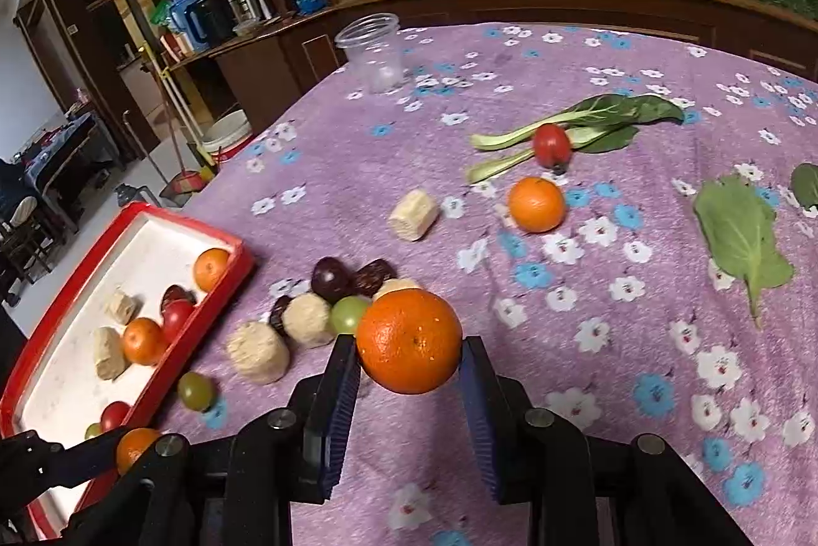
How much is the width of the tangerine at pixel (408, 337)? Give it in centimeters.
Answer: 3.2
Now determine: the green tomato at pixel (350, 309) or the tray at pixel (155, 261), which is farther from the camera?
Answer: tray
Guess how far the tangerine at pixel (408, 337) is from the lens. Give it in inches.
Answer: 4.3
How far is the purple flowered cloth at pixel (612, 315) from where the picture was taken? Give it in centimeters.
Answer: 18.3
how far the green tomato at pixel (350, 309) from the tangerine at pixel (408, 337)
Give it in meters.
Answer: 0.105
